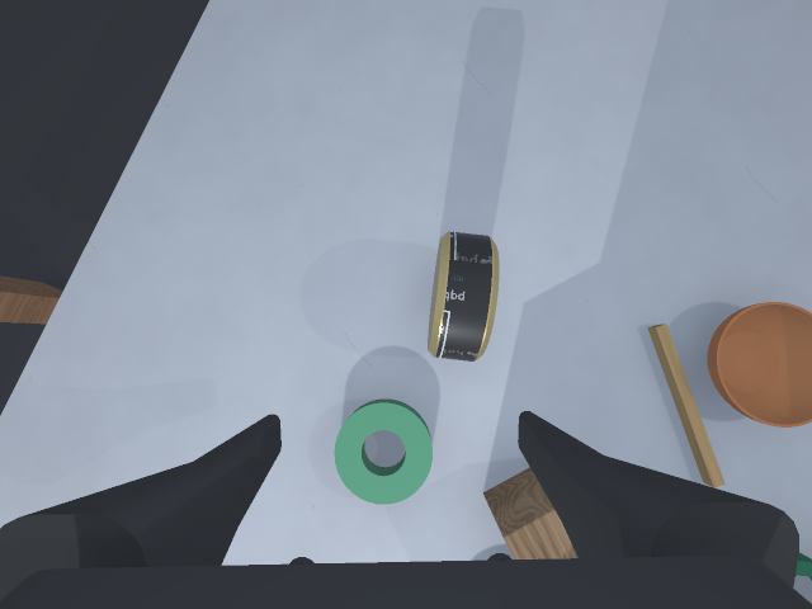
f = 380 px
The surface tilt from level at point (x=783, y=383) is 35°.
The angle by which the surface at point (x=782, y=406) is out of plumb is 41°.
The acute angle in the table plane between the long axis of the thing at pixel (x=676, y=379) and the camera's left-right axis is 73°.
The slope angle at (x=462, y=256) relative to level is 26°.
